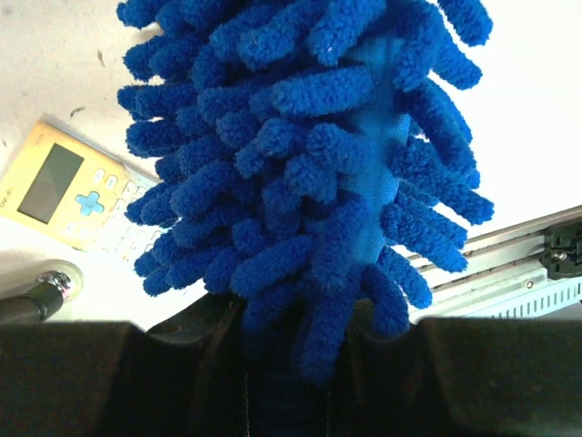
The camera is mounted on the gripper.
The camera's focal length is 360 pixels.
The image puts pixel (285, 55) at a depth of 7.4 cm.
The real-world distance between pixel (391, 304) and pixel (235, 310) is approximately 3.7 cm.
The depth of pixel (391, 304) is 7.9 cm.
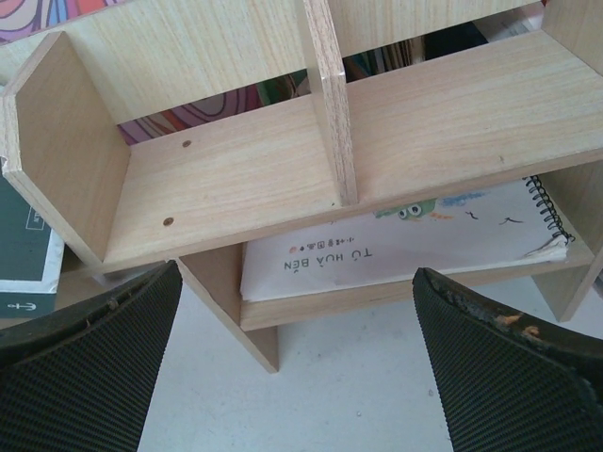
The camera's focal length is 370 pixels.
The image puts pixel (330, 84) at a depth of 17.5 cm.
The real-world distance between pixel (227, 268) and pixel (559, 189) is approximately 30.7 cm.
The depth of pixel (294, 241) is 37.5 cm.
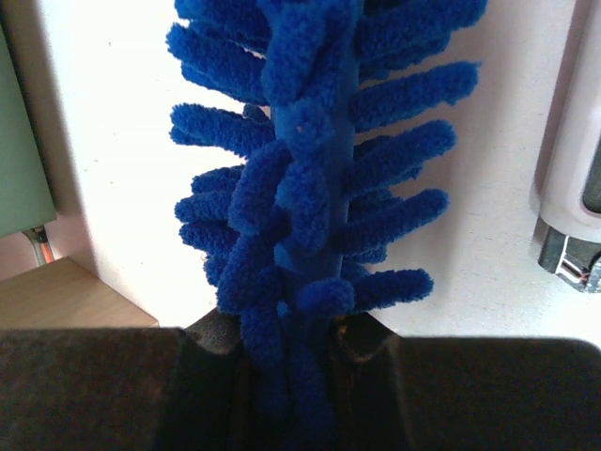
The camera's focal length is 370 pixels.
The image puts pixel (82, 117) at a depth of 25.8 cm.
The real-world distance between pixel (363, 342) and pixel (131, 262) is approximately 26.2 cm.
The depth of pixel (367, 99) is 8.2 cm.
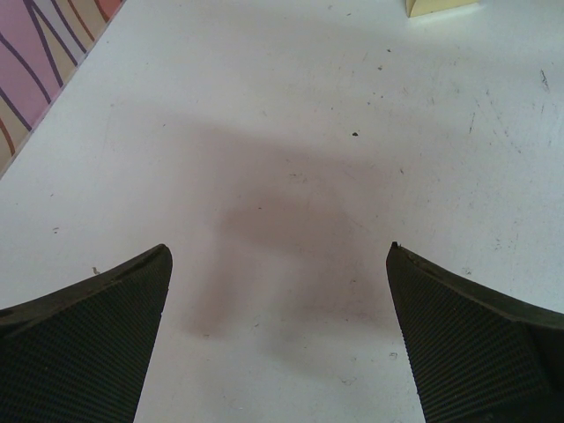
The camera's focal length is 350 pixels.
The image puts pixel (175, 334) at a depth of 18.3 cm.
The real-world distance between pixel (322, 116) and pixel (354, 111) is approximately 2.1 cm.
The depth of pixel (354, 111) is 21.9 cm.
